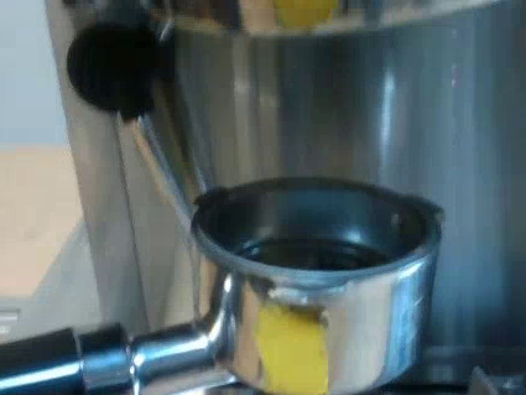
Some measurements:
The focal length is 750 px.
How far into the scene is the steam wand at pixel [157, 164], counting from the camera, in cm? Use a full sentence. The distance between the lens and the steam wand at pixel [157, 164] is 25.5 cm.
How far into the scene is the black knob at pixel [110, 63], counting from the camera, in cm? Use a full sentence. The distance between the lens and the black knob at pixel [110, 63] is 23.7 cm.
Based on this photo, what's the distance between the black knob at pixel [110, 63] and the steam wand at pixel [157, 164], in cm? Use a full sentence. The steam wand at pixel [157, 164] lies at a distance from the black knob at pixel [110, 63] of about 3.6 cm.
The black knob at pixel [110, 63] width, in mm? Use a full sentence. The real width of the black knob at pixel [110, 63] is roughly 28 mm.
